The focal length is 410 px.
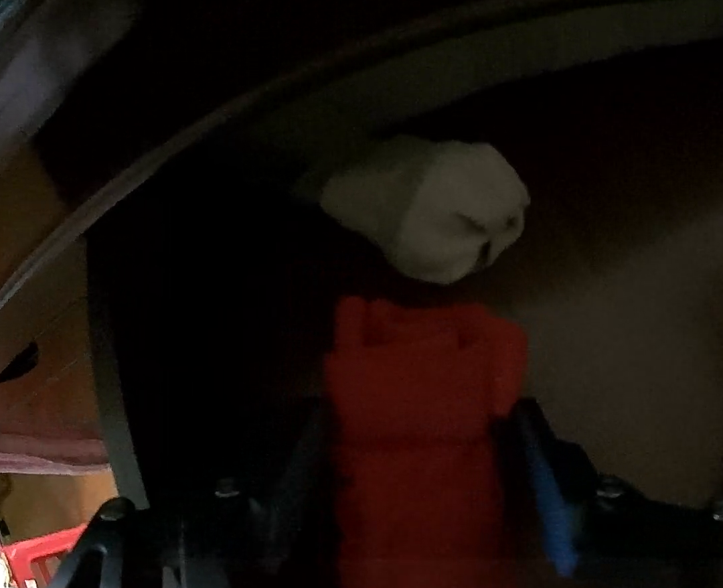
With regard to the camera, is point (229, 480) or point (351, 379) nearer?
point (229, 480)

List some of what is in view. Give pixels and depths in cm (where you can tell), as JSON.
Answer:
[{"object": "folded red underwear", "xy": [423, 421], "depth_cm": 11.0}, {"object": "rolled white garment", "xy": [430, 207], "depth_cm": 13.1}, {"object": "red stool", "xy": [39, 566]}, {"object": "open wooden drawer", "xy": [644, 274], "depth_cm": 14.2}]

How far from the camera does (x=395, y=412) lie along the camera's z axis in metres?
0.113

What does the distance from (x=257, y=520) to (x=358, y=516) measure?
0.133ft

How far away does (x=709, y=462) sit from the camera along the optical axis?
0.113 m

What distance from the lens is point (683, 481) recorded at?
0.114 metres

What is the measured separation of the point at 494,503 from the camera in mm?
99

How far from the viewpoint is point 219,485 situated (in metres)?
0.079

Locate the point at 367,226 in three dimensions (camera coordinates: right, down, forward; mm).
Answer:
(2, -24, 145)

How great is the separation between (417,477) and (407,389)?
0.025 m

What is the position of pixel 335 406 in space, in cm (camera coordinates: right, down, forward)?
(-0.8, 3.3, 11.9)

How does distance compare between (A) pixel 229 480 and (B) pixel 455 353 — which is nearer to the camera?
(A) pixel 229 480

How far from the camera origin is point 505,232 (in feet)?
0.452

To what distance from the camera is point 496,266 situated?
16.0 cm

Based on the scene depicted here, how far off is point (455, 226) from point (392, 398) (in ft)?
0.193

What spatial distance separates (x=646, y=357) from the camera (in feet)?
0.437

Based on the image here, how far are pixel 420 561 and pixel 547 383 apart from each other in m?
0.084
